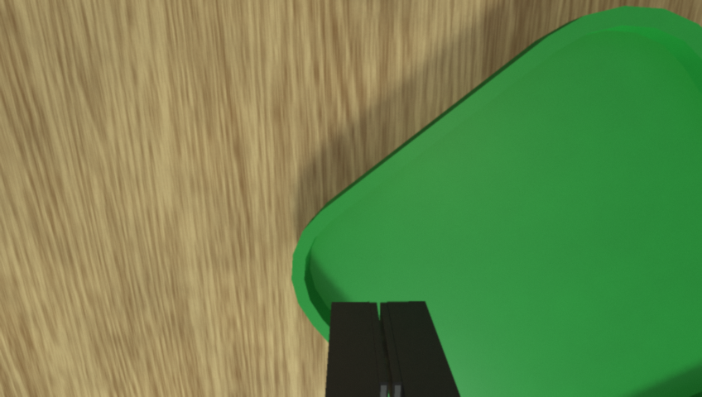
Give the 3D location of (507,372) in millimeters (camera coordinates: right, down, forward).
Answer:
(79, 88, 190)

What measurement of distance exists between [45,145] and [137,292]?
8.9 centimetres

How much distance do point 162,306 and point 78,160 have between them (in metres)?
0.089

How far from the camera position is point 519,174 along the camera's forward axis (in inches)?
6.40

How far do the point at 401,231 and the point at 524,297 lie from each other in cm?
6.6

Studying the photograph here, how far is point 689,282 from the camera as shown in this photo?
16.6 centimetres

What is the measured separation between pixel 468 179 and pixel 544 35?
0.210ft

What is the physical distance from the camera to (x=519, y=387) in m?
0.191

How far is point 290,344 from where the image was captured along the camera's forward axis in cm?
20.7

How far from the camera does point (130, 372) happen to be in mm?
228

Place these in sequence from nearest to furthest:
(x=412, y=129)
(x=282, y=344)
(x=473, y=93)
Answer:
(x=473, y=93) → (x=412, y=129) → (x=282, y=344)

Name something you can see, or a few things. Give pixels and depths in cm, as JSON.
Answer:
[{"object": "tray", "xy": [542, 218], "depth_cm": 16.7}]

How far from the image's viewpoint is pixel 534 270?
174mm

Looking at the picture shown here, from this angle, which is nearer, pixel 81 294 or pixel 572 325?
pixel 572 325

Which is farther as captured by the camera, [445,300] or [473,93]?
[445,300]

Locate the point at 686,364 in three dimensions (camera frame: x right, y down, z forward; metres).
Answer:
(0.157, 0.077, 0.176)

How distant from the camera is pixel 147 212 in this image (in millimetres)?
196

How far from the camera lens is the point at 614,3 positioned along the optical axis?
0.144 meters
